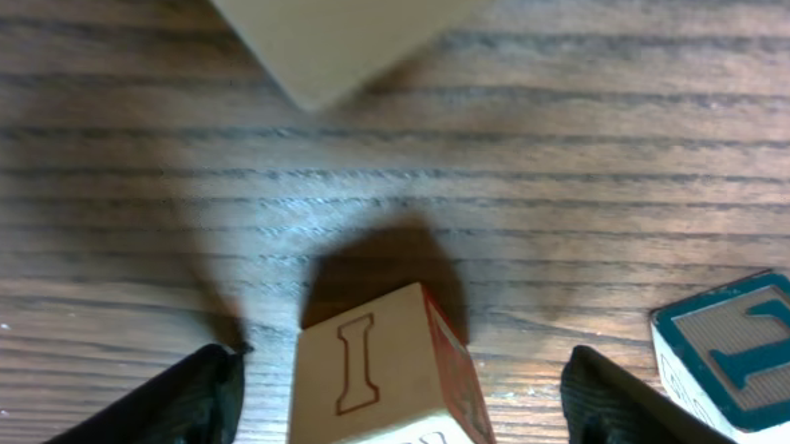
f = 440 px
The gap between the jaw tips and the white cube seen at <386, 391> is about 2 centimeters.
